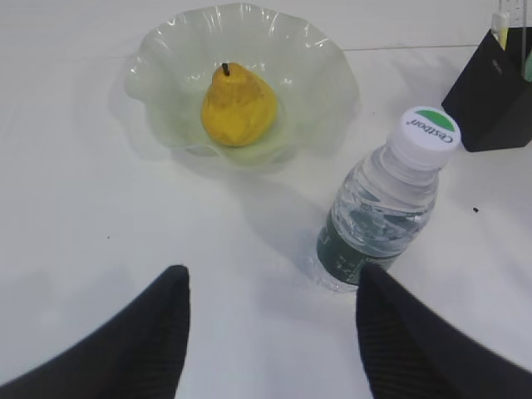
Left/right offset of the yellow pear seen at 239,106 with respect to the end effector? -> 2.8cm to the left
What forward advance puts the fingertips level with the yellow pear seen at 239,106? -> 26.2cm
